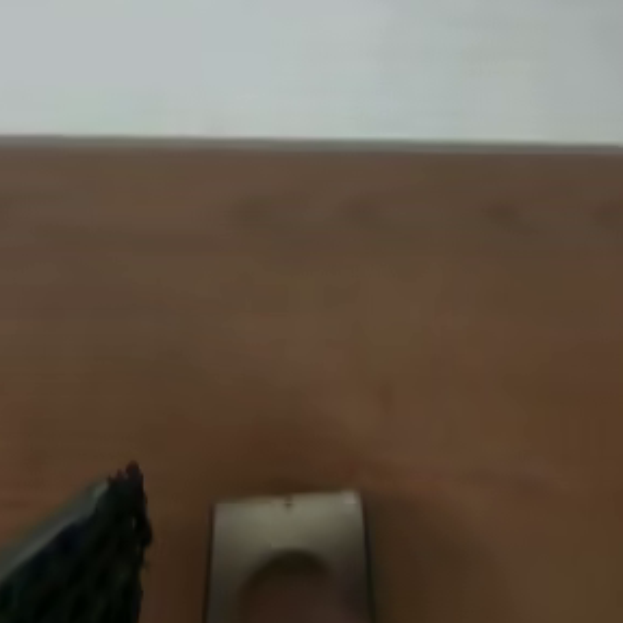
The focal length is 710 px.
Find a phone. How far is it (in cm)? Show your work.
Location: (287, 574)
Edges: (209, 575), (370, 575)
Apparent size = 370 - 209 = 161 px
Actual size ≈ 7.6 cm
Distance from the camera = focal length × actual size / apparent size = 710 × 7.6 / 161 = 33.5 cm
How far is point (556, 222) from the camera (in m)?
0.573
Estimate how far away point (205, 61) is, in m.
0.550
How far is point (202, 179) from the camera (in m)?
0.563
